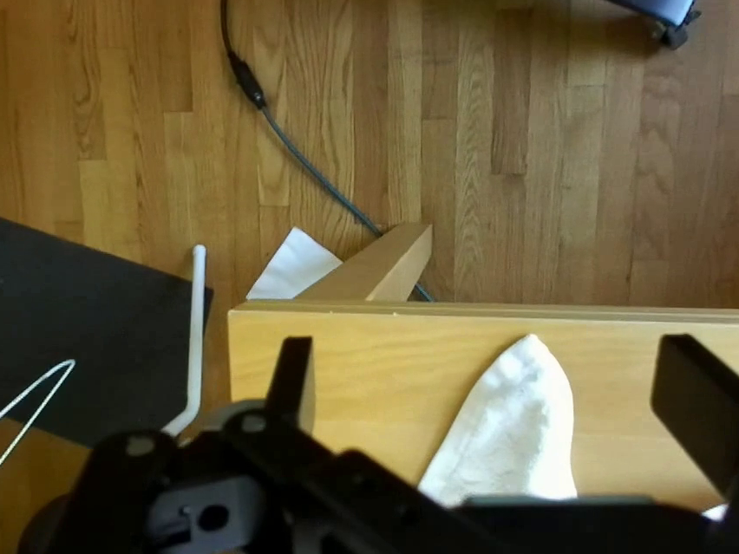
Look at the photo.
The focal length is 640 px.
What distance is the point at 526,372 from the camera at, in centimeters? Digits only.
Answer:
32.0
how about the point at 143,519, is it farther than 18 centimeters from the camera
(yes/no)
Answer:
no
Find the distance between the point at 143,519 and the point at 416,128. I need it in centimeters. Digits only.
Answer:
101.9
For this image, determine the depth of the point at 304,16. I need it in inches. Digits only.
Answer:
42.1
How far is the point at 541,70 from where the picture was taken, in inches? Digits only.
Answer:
39.7
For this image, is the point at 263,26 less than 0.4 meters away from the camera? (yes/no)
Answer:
no
